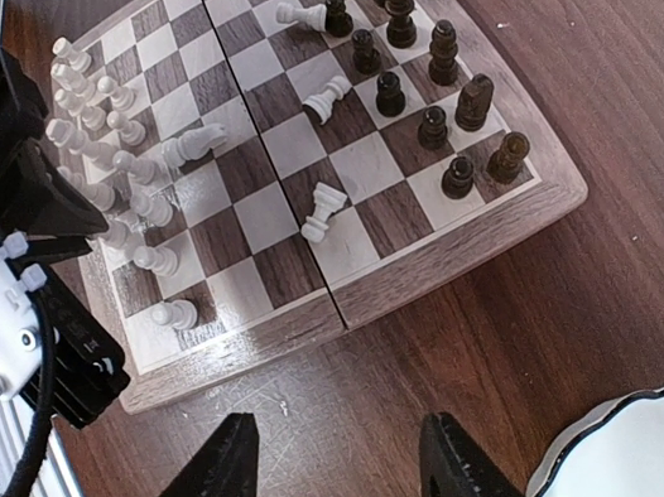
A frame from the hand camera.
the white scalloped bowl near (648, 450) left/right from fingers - 6.3 inches right
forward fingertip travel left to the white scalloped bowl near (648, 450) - 1.1 inches
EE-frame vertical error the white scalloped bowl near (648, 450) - 3.5 inches down
